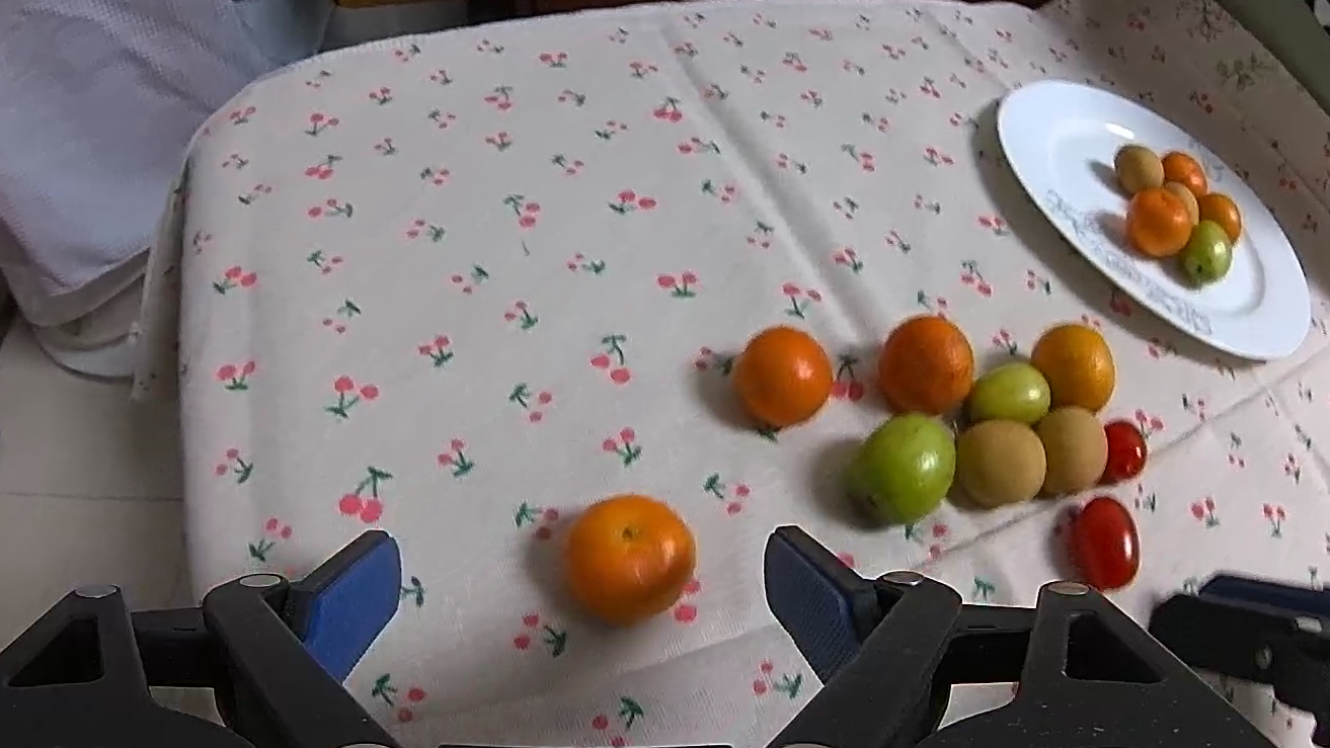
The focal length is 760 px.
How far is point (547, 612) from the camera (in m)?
0.188
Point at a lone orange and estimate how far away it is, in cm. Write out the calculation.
Location: (628, 558)
Endpoints: (565, 589), (689, 527)
Apparent size = sqrt((689 - 565)^2 + (589 - 527)^2) = 139 px
Physical size ≈ 3.4 cm
Depth = focal length * physical size / apparent size = 760 * 3.4 / 139 = 18.6 cm
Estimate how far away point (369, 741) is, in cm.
6.3
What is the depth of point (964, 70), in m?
0.375
